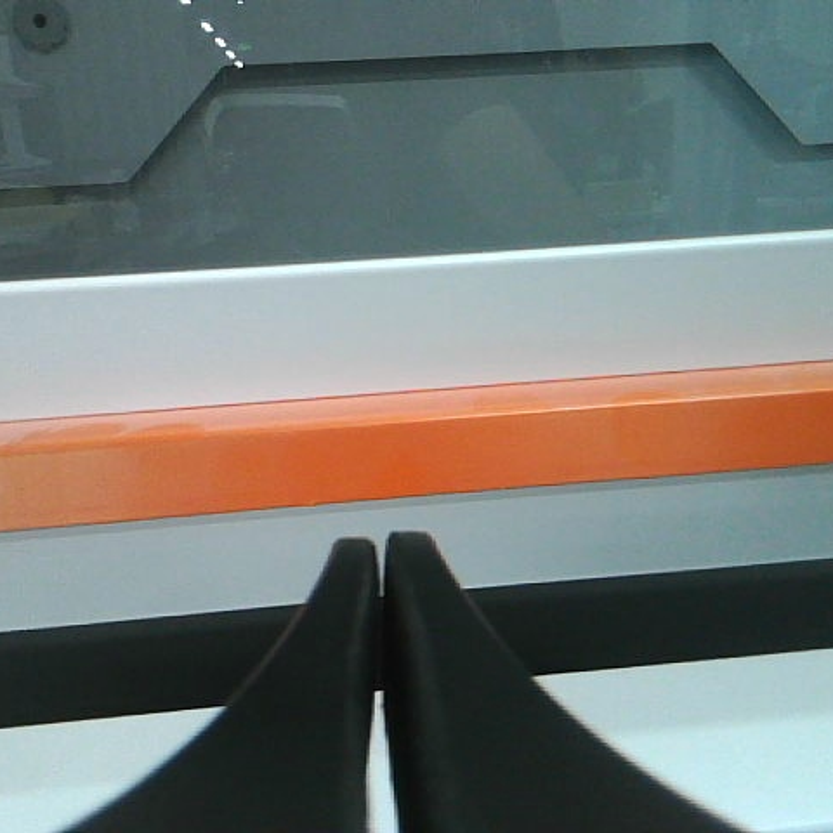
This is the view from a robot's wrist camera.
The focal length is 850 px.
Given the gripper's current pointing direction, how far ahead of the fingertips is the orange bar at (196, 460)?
Approx. 0.096 m.
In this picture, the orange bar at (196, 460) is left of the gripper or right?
Left.
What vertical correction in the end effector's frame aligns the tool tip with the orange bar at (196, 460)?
Down by 0.028 m.
